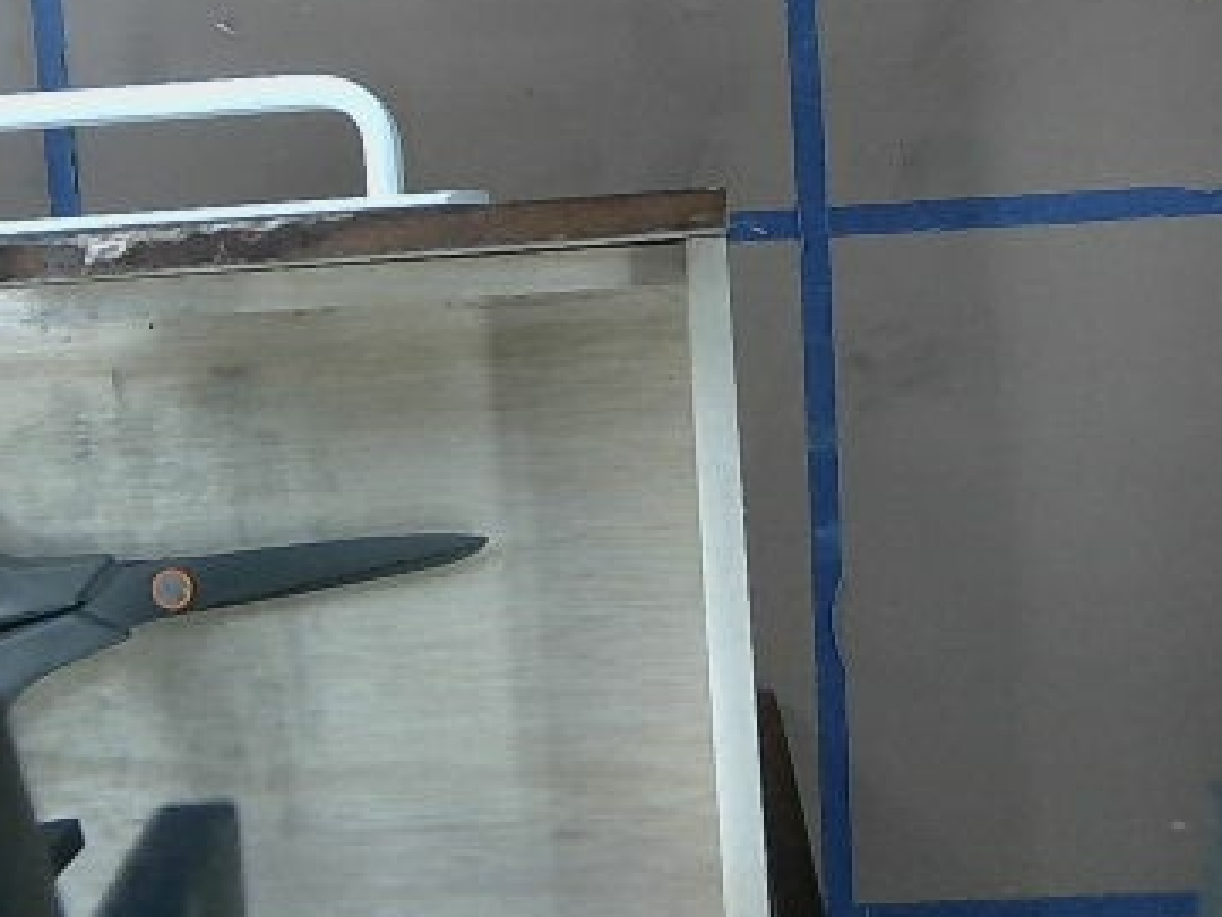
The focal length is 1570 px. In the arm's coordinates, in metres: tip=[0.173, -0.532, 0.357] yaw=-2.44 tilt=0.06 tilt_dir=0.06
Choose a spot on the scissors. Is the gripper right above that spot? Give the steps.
Scissors: at (32, 619)
Going straight down, the gripper lands at: (693, 450)
Gap right in the image: about -0.171 m
Gap up in the image: about -0.049 m
Image right, in the arm's axes = (cos(yaw), sin(yaw)) = (cos(-2.44), sin(-2.44)) = (-0.764, -0.645)
Image up, in the arm's axes = (-sin(yaw), cos(yaw)) = (0.645, -0.764)
Move = gap right * image right + gap up * image up = -0.171 * (-0.764, -0.645) + (-0.049) * (0.645, -0.764) = (0.099, 0.148) m
New position = tip + move = (0.173, -0.532) + (0.099, 0.148) = (0.272, -0.384) m
Distance to move = sqrt(0.099^2 + 0.148^2) = 0.178 m
Lined up (within 0.02 m)? 0.178 >= 0.02, so no
